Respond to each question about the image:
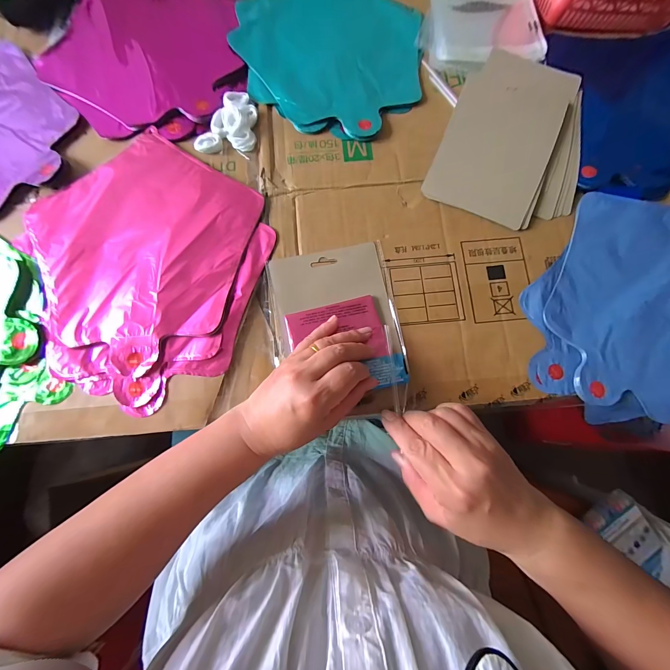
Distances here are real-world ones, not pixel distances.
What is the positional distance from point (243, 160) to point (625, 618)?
0.523 metres

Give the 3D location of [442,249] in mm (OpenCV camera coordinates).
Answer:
(115, -92, 327)

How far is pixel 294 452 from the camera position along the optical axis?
476 millimetres

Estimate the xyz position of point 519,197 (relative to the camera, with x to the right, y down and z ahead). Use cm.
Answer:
(20.0, -14.9, 33.2)

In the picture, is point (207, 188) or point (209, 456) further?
point (207, 188)

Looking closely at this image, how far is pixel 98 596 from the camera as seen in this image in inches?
7.88

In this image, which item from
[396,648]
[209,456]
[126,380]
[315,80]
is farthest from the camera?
[315,80]

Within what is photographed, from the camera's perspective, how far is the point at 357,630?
19.2cm

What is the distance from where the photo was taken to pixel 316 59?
0.381 m

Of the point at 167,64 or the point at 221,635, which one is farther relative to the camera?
the point at 167,64

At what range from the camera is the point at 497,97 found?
1.186 feet

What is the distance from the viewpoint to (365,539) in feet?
0.969

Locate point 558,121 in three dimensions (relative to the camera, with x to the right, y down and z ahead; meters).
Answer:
(0.255, -0.243, 0.350)

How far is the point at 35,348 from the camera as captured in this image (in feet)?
0.971

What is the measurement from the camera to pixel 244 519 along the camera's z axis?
1.083 feet

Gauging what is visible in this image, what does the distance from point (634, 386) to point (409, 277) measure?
24.1 cm

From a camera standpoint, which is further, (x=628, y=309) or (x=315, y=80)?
(x=315, y=80)

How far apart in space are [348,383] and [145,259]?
0.247 metres

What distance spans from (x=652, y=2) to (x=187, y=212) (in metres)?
0.609

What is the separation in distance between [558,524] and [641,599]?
3.06 inches

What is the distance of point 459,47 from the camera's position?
38.8 cm

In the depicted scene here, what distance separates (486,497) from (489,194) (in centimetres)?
30.0

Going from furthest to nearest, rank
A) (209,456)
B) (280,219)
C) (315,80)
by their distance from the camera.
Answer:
1. (315,80)
2. (280,219)
3. (209,456)
